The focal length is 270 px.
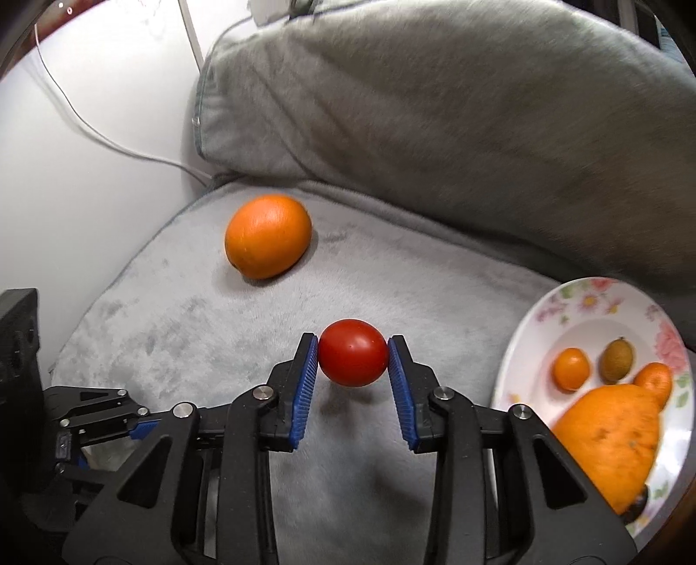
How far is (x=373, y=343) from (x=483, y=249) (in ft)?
0.456

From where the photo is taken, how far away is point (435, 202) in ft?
0.656

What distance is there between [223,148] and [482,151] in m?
0.296

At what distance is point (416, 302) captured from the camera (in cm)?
17.7

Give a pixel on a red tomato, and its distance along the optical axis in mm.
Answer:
(353, 353), 108 mm

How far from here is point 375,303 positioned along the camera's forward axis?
0.598ft

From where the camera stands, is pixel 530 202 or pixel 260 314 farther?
pixel 260 314

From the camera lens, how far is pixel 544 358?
0.384ft

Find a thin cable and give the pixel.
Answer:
(109, 144)

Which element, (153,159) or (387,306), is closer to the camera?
(387,306)

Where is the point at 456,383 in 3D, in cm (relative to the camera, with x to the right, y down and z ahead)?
(6.1, 6.2, 13.5)

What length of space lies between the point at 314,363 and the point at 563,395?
14.3 cm

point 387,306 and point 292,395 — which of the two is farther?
point 387,306

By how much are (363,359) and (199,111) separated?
0.353 meters

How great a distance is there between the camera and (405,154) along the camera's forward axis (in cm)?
18.0

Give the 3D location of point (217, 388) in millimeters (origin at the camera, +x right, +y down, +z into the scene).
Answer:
(-91, 79, 156)

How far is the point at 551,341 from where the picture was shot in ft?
0.394

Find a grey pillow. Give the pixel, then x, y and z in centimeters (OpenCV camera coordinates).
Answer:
(435,109), at (5.3, -10.3, 13.8)

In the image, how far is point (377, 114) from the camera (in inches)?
6.60

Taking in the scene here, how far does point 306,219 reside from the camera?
8.31 inches

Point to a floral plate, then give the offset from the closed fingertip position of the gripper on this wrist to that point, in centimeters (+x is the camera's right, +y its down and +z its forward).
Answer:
[579, 304], offset (14.4, -1.7, -0.7)
